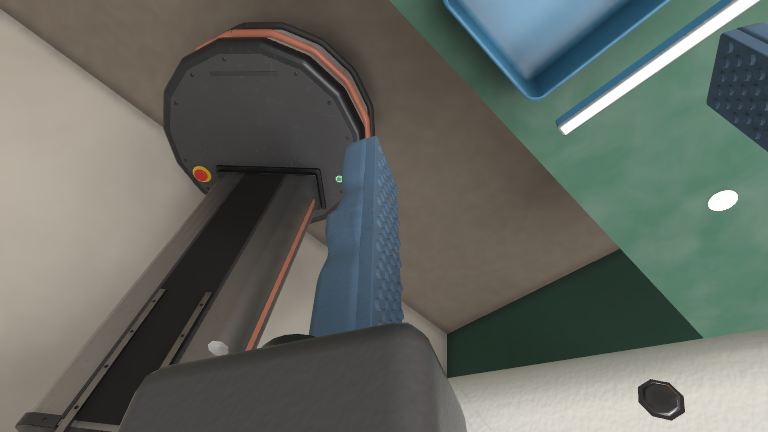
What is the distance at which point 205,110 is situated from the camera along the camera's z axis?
92.5 centimetres

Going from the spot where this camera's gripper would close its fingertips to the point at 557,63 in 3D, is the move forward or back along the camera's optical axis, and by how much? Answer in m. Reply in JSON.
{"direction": "forward", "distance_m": 0.155}

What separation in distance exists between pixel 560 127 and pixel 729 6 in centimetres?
8.5

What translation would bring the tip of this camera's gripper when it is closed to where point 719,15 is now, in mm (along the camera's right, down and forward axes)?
(151, -73, 49)

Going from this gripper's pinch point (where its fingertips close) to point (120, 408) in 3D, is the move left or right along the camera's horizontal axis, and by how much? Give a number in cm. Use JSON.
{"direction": "left", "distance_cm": 34.9}

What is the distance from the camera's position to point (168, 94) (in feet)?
2.992

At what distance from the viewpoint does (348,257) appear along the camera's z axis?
91 mm

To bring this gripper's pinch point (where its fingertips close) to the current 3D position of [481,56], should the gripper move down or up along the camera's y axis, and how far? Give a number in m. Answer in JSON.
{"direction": "up", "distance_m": 0.102}

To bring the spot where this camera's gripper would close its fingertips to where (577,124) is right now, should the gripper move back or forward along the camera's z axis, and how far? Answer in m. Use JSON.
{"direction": "forward", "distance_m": 0.087}

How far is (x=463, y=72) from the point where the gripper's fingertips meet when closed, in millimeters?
210

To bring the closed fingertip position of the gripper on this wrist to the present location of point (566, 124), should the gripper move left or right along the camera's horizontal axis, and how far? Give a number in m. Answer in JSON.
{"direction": "right", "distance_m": 0.100}

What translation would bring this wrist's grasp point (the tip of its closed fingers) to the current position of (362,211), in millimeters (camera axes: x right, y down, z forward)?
(-7, 17, -33)

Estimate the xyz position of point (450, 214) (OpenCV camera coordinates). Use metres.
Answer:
(0.217, -0.005, 1.319)

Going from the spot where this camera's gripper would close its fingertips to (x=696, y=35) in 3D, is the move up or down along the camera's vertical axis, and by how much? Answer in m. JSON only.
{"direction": "up", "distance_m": 0.066}

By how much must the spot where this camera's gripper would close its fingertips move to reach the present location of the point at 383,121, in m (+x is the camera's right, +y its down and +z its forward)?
(-0.003, -0.250, 1.012)

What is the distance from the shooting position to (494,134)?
3.708 feet

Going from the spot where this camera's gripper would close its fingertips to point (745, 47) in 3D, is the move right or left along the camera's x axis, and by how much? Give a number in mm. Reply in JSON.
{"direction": "right", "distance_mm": 88}

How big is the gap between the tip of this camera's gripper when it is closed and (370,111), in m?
0.930

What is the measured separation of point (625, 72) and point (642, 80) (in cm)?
1.0
